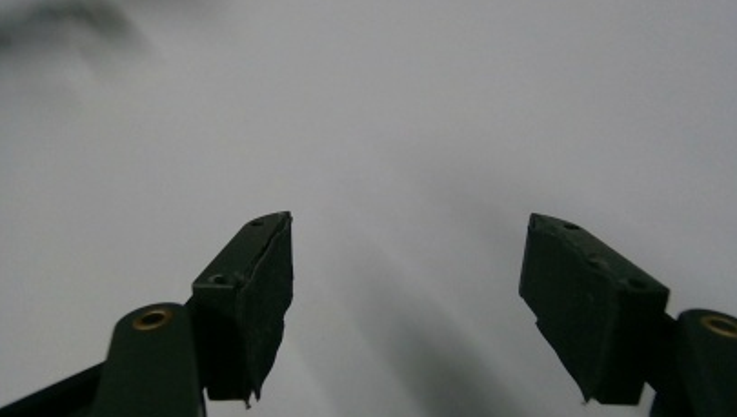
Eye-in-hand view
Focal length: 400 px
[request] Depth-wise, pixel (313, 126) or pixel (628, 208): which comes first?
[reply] pixel (628, 208)
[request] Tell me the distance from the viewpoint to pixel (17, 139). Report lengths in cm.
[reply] about 26.0 cm
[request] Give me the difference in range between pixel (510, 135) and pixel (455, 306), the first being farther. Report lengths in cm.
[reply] about 3.8 cm
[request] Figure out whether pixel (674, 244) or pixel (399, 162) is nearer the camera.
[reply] pixel (674, 244)
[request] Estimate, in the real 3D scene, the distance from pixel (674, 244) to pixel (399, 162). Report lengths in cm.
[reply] about 10.9 cm
